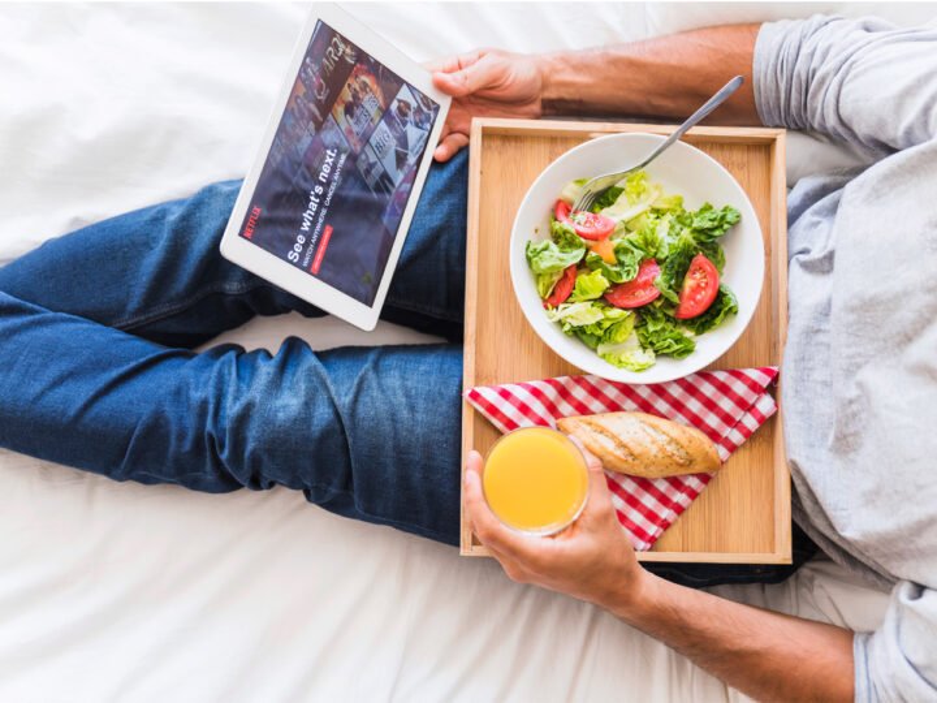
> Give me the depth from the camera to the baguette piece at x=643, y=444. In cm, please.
104.3
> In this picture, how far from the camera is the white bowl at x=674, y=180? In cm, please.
109.5
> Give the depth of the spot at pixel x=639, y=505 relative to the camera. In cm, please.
106.4
